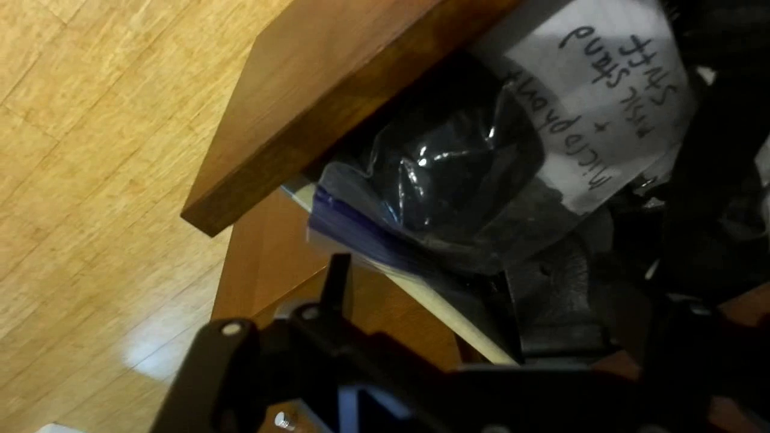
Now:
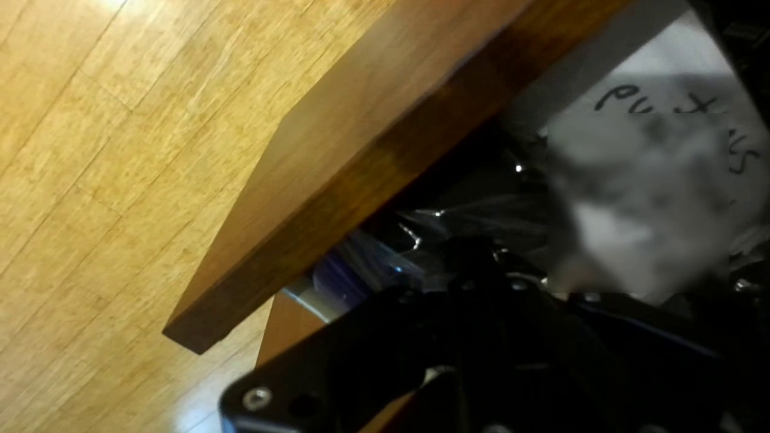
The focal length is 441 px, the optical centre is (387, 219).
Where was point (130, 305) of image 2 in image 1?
[72, 236]
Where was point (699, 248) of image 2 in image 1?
[624, 167]
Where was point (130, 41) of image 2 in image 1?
out of view
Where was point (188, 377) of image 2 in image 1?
[138, 311]
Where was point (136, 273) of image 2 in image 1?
[78, 203]
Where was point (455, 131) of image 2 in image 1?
[446, 44]
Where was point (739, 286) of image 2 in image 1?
[650, 203]
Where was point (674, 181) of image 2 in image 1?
[610, 108]
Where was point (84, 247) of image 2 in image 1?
[17, 174]
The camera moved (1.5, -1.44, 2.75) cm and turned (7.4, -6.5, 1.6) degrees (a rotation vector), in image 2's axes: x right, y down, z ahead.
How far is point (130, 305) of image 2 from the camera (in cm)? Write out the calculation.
In image 1: (72, 236)
Lens distortion: small
With the camera's turn undone = (72, 236) rotated by (-7.4, 6.5, -1.6) degrees = (140, 298)
Shift in x = 140 - 130 = 10 px
Pixels from centre = 140 - 387 = -247 px
Depth = (focal length · move right - pixels from centre · move ahead) / shift = (441 · 1.5 - (-247) · 2.75) / 10 = (661.5 - (-679.25)) / 10 = 1340.75 / 10 = 134.1 cm
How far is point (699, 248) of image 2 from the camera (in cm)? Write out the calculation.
In image 1: (624, 167)
Lens distortion: small
With the camera's turn undone = (624, 167) rotated by (-7.4, 6.5, -1.6) degrees = (690, 215)
Shift in y = 215 - 248 = -33 px
Pixels from centre = 215 - 219 = -4 px
Depth = (focal length · move down - pixels from centre · move ahead) / shift = (441 · (-1.44) - (-4) · 2.75) / (-33) = (-635.04 - (-11)) / (-33) = -624.04 / (-33) = 18.9 cm
